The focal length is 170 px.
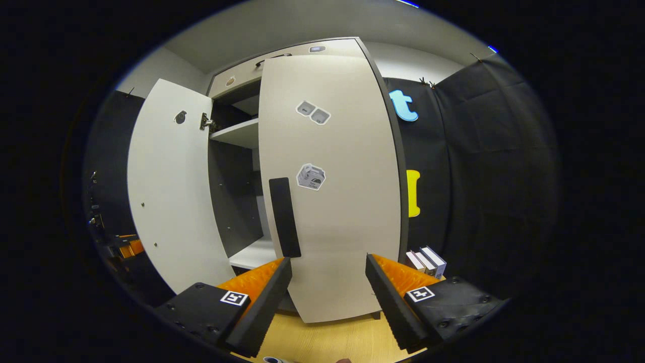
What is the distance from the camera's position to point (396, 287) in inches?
3.06

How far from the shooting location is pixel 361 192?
0.936 ft

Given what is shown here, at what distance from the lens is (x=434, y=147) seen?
827 mm

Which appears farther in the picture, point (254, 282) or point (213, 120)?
point (213, 120)

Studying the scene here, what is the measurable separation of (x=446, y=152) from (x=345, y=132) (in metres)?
0.944

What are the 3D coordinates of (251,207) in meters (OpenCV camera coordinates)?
(-0.293, 0.104, 0.604)

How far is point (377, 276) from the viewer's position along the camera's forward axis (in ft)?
0.331

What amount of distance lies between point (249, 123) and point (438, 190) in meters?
1.057

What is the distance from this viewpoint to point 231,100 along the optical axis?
41.4 centimetres

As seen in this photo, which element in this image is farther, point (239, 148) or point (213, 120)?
point (239, 148)

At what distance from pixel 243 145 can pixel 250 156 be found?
0.262ft

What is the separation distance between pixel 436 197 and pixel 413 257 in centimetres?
54.9

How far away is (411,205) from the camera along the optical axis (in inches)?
34.15

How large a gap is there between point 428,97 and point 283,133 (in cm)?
116.4

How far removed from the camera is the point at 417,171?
0.854 metres

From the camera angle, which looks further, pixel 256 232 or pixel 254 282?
pixel 256 232

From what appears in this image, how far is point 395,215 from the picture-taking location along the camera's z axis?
28.4 centimetres

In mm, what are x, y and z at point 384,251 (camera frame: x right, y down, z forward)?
(127, 154, 290)

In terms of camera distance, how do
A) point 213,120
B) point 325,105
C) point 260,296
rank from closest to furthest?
point 260,296 < point 325,105 < point 213,120

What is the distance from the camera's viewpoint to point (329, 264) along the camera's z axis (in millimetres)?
300

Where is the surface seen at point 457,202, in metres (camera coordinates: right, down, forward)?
(0.852, 0.122, 0.756)

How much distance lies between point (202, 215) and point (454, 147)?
1.290 m

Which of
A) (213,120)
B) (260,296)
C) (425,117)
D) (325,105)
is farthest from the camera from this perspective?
(425,117)
